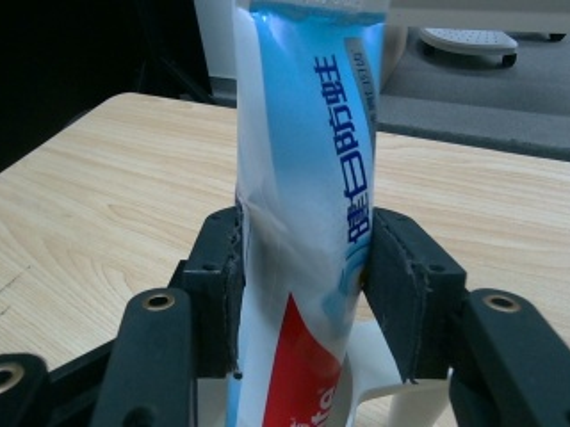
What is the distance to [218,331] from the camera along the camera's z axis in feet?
0.243

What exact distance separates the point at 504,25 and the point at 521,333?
56.85 inches

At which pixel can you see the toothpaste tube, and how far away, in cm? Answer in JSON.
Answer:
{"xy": [309, 178], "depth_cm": 7.8}

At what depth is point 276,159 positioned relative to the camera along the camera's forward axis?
3.02 inches

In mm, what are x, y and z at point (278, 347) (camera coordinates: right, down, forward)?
(-1, 32, 91)

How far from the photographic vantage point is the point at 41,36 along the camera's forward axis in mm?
1260

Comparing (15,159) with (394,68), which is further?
(394,68)

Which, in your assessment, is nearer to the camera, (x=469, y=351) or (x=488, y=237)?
(x=469, y=351)

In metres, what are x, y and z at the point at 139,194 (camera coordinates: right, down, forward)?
(-0.135, -0.017, 0.355)

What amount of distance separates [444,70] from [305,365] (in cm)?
193.3

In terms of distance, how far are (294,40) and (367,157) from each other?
2.8cm

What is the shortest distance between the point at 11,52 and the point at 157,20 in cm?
49.4

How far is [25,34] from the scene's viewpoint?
1214 millimetres

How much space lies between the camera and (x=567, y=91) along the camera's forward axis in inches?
59.97

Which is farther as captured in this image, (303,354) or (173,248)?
(173,248)

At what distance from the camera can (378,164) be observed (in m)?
0.351

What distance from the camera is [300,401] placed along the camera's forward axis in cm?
9.5

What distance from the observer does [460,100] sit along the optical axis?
1559 millimetres
